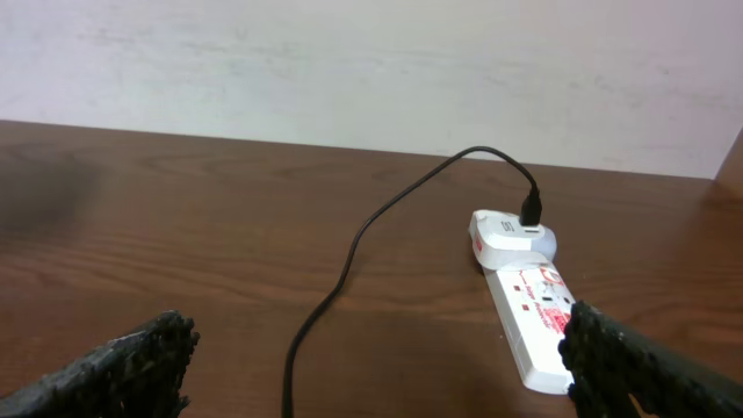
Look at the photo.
How far does the white adapter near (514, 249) sit to either side of the jaws? In mm, please. Answer in JSON. Count right as positive.
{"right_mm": 125}
gripper pushed 100 mm where it points... still short of the white adapter? Answer in JSON.
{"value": true}
